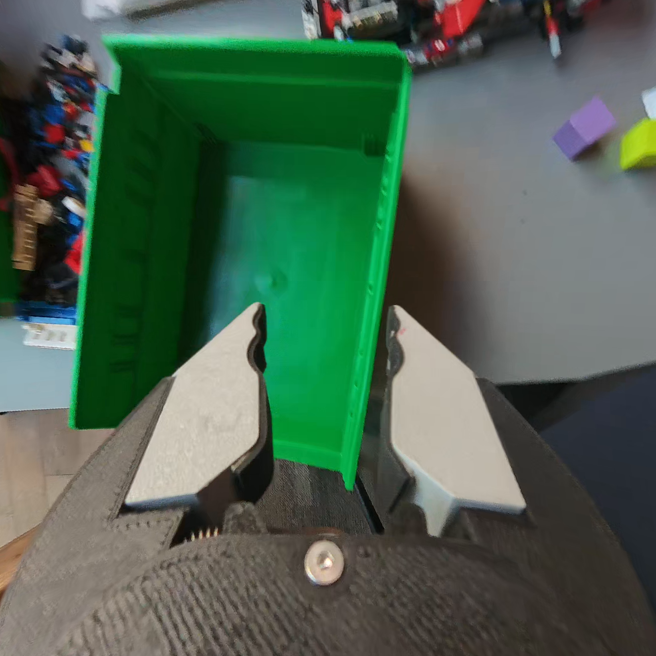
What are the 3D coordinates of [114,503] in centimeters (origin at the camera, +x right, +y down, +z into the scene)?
(-4.1, 3.4, 6.0)

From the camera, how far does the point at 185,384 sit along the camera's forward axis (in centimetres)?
8.9

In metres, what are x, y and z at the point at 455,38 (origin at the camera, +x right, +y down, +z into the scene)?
(0.106, -0.239, 0.276)

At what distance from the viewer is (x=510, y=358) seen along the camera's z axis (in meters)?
0.293

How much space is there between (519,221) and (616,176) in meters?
0.082

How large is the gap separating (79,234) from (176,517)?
392 millimetres

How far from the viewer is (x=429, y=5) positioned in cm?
26.8

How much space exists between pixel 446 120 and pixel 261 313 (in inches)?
11.12

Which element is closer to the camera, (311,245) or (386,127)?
(386,127)

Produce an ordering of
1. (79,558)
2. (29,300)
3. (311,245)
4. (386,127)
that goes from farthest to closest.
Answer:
(29,300), (311,245), (386,127), (79,558)

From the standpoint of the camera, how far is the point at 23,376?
36.7cm

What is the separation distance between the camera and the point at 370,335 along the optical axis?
0.212 metres

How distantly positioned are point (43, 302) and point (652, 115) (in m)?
0.601

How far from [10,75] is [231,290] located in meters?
0.340

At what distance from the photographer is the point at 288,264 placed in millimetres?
318

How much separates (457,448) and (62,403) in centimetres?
44.2

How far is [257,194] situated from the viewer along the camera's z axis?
0.321 metres

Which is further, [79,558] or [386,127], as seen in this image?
[386,127]

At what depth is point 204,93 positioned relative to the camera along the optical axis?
10.37 inches

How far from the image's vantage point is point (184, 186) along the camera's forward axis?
1.039 feet

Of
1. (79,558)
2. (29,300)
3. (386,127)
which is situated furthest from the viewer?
(29,300)

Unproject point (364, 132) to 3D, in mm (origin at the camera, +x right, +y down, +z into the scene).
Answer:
(30, -164, 278)
